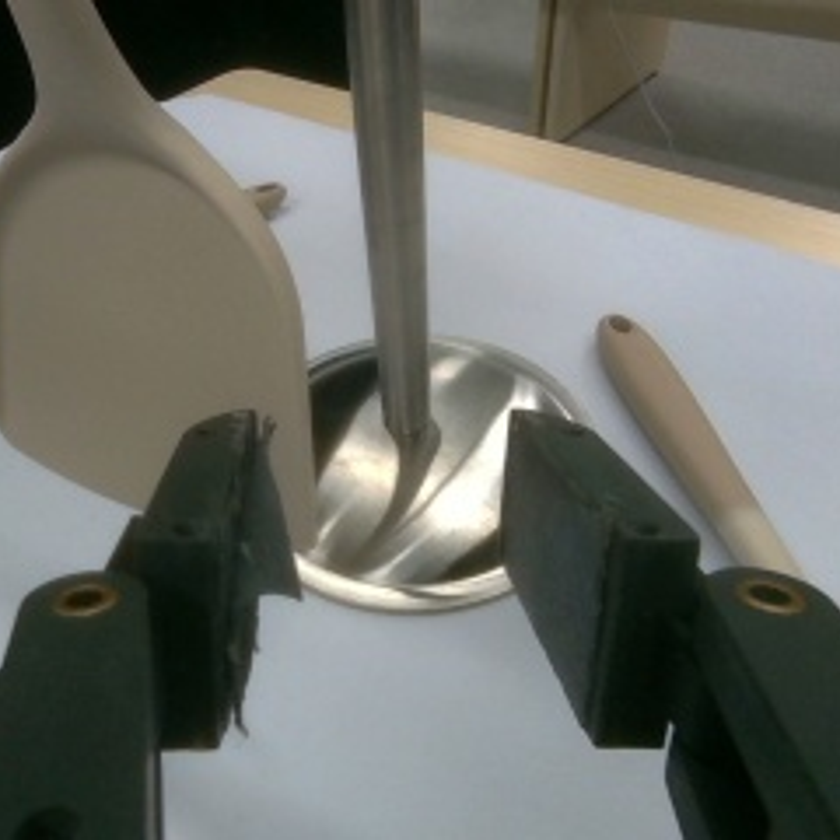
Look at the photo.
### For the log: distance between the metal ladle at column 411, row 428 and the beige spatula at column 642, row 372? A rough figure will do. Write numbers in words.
One hundred millimetres

